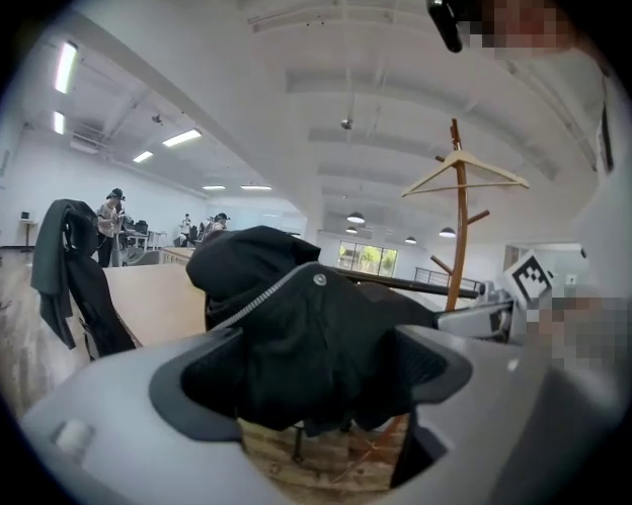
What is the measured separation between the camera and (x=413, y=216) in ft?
20.941

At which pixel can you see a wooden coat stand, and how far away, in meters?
(461, 220), 0.389 meters

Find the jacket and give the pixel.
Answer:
[305,339]

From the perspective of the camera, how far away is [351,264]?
7354mm

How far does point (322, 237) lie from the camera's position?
7.431 metres

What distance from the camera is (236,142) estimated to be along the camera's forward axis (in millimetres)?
1451

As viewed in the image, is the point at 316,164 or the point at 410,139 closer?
the point at 410,139

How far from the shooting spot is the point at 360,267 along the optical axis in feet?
24.040

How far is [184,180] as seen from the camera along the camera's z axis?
16.616ft

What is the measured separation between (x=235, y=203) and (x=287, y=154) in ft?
15.632

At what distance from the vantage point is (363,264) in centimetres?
729.3

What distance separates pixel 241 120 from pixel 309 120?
2.108 m

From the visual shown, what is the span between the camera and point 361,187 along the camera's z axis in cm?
539.5

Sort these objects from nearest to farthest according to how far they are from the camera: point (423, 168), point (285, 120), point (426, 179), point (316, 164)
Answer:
point (426, 179)
point (285, 120)
point (423, 168)
point (316, 164)

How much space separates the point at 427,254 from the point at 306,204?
21.166ft

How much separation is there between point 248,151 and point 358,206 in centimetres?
585.5

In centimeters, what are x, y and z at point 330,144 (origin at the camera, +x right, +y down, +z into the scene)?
(36.1, -278.7, 343.8)

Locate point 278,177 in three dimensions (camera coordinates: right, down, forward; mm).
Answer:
(-741, -1459, 2762)

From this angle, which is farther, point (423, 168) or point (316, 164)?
point (316, 164)
